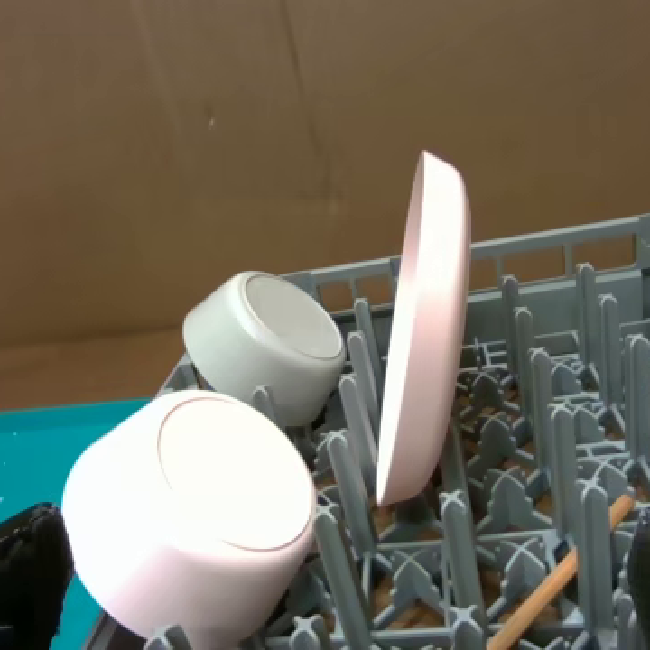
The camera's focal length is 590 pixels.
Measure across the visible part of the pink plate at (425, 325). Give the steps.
Real span ≈ 14.8 cm
Opposite edges: (404, 498), (450, 165)
Span in pixels = √((450 - 404)² + (498 - 165)²) = 336 px
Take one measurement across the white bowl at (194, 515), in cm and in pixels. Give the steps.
Real span ≈ 10.7 cm
Opposite edges: (87, 449), (288, 584)
Span in pixels = √((288 - 87)² + (584 - 449)²) = 242 px
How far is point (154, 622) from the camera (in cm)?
23.0
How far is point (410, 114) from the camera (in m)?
0.555
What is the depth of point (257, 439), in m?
0.293
